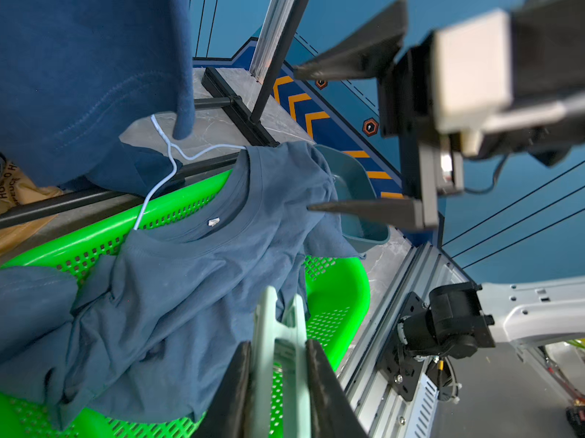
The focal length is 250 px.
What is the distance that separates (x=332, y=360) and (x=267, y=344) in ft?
0.715

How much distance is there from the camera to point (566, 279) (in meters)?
0.328

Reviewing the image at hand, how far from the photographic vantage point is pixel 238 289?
309mm

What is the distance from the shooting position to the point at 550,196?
52.7 centimetres

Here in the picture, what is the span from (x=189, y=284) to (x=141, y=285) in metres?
0.050

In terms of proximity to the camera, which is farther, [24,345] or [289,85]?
[289,85]

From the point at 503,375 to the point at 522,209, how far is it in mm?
337

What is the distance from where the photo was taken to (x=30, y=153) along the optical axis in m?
0.115

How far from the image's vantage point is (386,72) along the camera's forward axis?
0.680 feet

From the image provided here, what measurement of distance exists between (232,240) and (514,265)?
0.676 m

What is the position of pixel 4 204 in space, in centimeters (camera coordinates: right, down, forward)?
(-32.6, -1.5, 26.1)

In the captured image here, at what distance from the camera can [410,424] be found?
0.393 metres

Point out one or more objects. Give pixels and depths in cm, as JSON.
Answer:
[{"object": "mint green clothespin", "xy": [278, 341], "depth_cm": 9.8}]

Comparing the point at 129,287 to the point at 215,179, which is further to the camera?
the point at 215,179

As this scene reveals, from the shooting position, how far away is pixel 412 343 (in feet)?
1.436

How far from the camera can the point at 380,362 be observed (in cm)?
41.7

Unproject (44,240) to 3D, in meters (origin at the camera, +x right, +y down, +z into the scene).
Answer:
(-0.305, 0.025, 0.286)

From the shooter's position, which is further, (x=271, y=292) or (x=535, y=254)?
(x=535, y=254)
